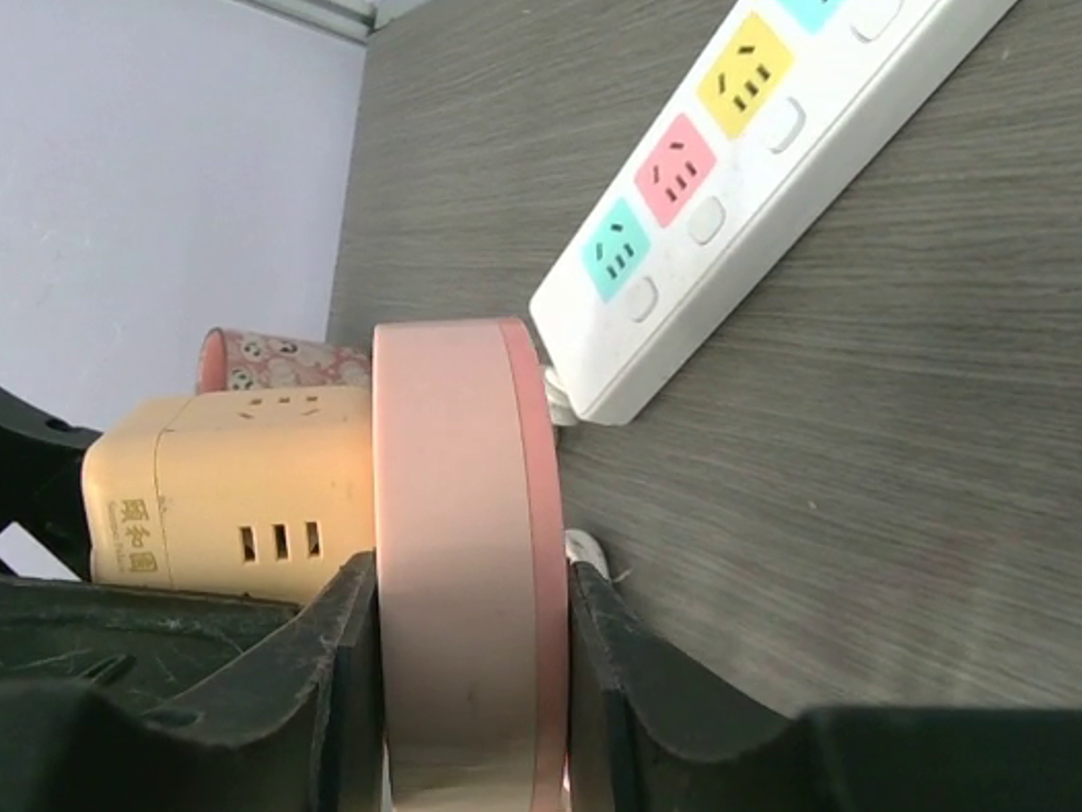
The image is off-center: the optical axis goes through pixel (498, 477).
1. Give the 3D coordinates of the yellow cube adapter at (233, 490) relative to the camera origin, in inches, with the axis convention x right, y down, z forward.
(-2.0, 0.1, 6.1)
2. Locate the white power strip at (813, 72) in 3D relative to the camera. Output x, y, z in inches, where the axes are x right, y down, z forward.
(4.2, -5.4, 10.5)
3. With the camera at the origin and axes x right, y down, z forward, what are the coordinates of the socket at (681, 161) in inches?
(2.8, -4.9, 12.5)
